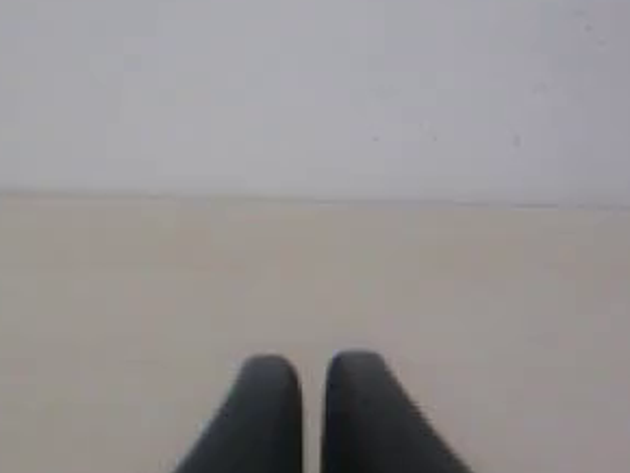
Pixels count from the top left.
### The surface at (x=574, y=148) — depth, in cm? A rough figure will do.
69

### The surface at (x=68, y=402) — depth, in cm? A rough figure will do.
50

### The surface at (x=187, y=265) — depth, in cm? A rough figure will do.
62

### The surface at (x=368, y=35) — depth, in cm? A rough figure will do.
66

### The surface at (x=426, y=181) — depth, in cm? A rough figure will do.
70

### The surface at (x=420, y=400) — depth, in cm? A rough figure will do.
51

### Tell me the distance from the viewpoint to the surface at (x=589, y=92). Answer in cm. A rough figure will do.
67

